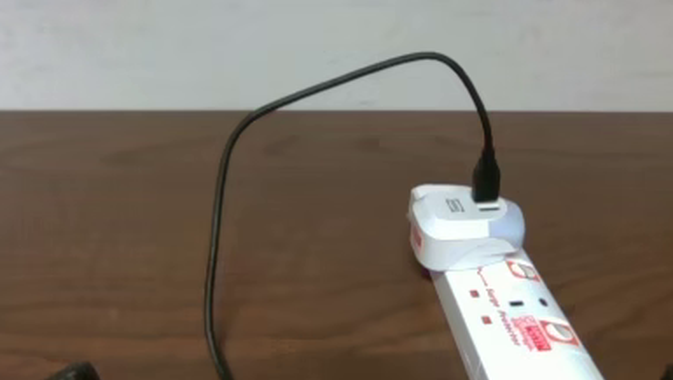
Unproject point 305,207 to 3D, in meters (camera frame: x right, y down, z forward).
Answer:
(-0.024, 0.014, 0.446)

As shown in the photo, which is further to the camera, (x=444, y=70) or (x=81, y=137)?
(x=444, y=70)

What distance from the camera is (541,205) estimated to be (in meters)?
0.466

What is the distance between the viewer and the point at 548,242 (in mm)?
421

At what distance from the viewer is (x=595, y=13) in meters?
0.574

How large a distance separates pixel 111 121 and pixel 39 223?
0.573 feet

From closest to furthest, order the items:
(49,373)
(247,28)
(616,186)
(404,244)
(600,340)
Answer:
(49,373) < (600,340) < (404,244) < (616,186) < (247,28)

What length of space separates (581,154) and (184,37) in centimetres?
40.5

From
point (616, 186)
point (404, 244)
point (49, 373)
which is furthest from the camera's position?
point (616, 186)

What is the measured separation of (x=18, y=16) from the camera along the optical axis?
0.537 m

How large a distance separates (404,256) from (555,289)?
0.104 m

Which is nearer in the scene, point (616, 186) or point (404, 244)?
point (404, 244)

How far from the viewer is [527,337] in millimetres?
299

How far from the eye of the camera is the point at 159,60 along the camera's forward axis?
1.856 ft

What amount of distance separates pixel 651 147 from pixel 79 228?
0.543m

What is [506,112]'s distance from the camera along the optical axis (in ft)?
2.061

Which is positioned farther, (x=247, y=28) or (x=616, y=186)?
(x=247, y=28)

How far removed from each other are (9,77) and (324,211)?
1.153 ft

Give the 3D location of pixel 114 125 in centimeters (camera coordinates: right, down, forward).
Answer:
(-21.2, -6.2, 55.9)

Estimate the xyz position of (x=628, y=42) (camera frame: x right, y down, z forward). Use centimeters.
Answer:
(31.7, -15.9, 59.4)

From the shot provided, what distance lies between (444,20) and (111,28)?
1.054 feet

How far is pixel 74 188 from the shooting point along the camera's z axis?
1.502 ft

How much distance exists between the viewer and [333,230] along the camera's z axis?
0.419 metres
